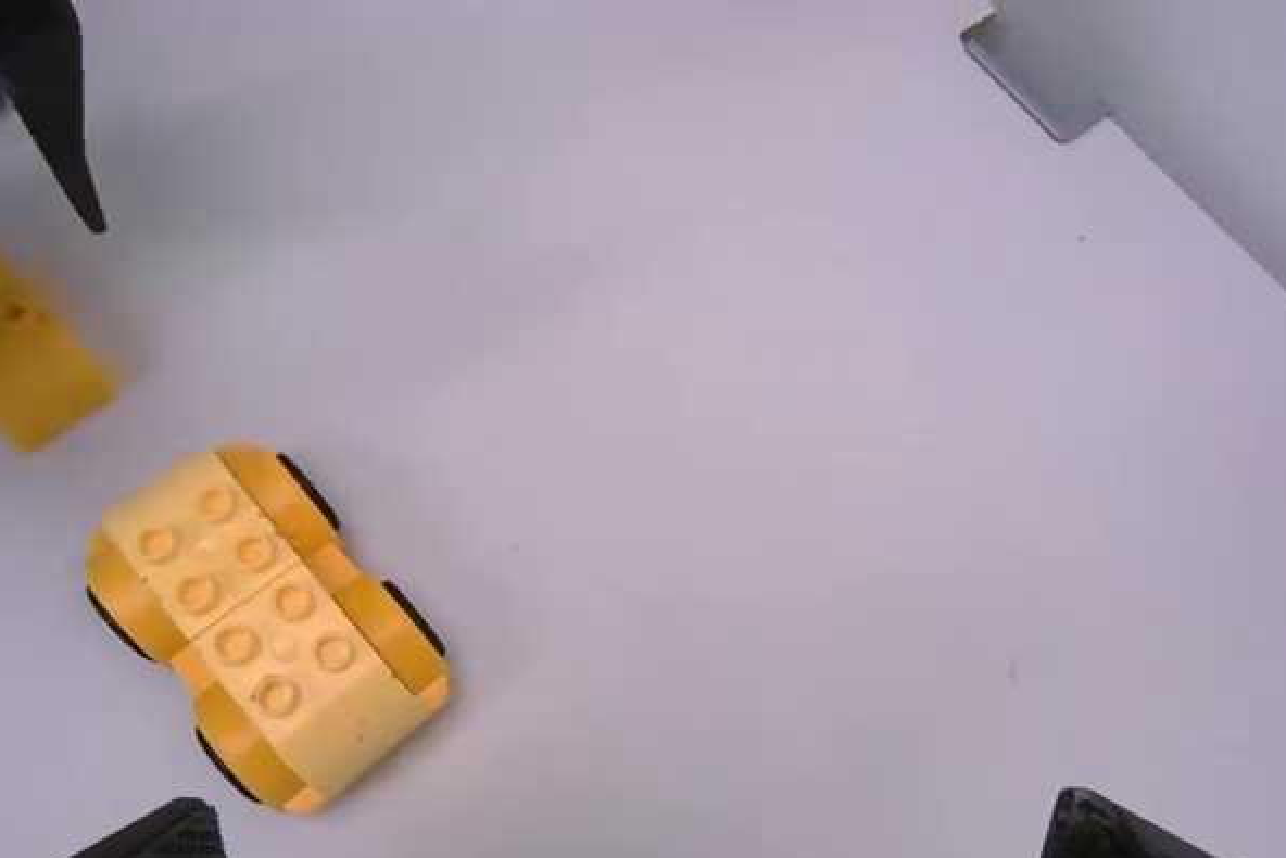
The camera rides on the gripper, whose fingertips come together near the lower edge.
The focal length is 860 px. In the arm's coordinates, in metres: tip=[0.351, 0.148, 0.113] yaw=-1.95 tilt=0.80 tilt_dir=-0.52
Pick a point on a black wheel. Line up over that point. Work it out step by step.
Black wheel: at (307, 487)
Where the gripper would land: (556, 837)
Gap right in the picture ≈ -0.073 m
Gap up in the picture ≈ 0.092 m
Picture right, in the arm's axes = (cos(yaw), sin(yaw)) = (cos(-1.95), sin(-1.95)) = (-0.370, -0.929)
Picture up, in the arm's axes = (-sin(yaw), cos(yaw)) = (0.929, -0.370)
Move = gap right · picture right + gap up · picture up = -0.073 · (-0.370, -0.929) + 0.092 · (0.929, -0.370) = (0.112, 0.034) m
Target = tip + move = (0.351, 0.148) + (0.112, 0.034) = (0.463, 0.182) m
Length of the move = √(0.112² + 0.034²) = 0.117 m
Lined up already (within 0.02 m)? 0.117 ≥ 0.02, so no
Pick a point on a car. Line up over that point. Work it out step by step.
Car: at (224, 576)
Where the gripper would land: (556, 837)
Gap right in the picture ≈ -0.084 m
Gap up in the picture ≈ 0.059 m
Picture right, in the arm's axes = (cos(yaw), sin(yaw)) = (cos(-1.95), sin(-1.95)) = (-0.370, -0.929)
Picture up, in the arm's axes = (-sin(yaw), cos(yaw)) = (0.929, -0.370)
Move = gap right · picture right + gap up · picture up = -0.084 · (-0.370, -0.929) + 0.059 · (0.929, -0.370) = (0.086, 0.056) m
Target = tip + move = (0.351, 0.148) + (0.086, 0.056) = (0.437, 0.204) m
Length of the move = √(0.086² + 0.056²) = 0.103 m
Lined up already (within 0.02 m)? 0.103 ≥ 0.02, so no
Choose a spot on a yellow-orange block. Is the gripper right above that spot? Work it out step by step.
Yellow-orange block: at (3, 346)
Where the gripper would land: (556, 837)
Gap right in the picture ≈ -0.158 m
Gap up in the picture ≈ 0.129 m
Picture right, in the arm's axes = (cos(yaw), sin(yaw)) = (cos(-1.95), sin(-1.95)) = (-0.370, -0.929)
Picture up, in the arm's axes = (-sin(yaw), cos(yaw)) = (0.929, -0.370)
Move = gap right · picture right + gap up · picture up = -0.158 · (-0.370, -0.929) + 0.129 · (0.929, -0.370) = (0.178, 0.099) m
Target = tip + move = (0.351, 0.148) + (0.178, 0.099) = (0.529, 0.247) m
Length of the move = √(0.178² + 0.099²) = 0.204 m
Lined up (within 0.02 m)? 0.204 ≥ 0.02, so no
